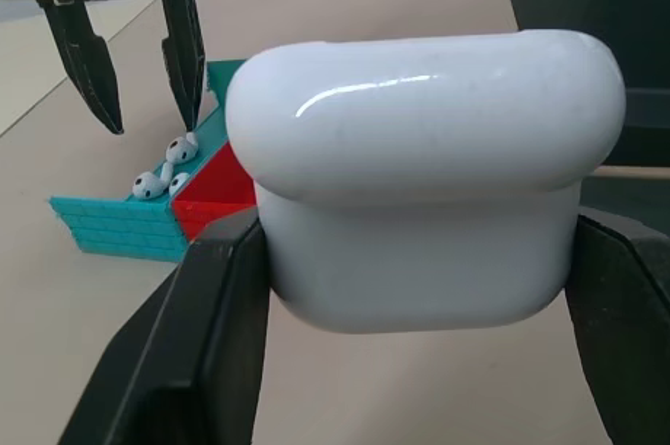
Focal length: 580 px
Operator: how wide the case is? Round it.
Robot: 2 inches.
